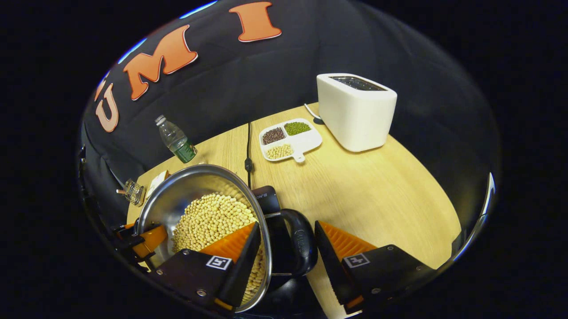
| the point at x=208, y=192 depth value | 0.240 meters. |
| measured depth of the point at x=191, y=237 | 0.182 meters. |
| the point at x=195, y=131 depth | 0.544 meters. |
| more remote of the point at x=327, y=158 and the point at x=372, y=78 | The point at x=372, y=78. |
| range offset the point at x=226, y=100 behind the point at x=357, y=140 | 0.217 meters. |
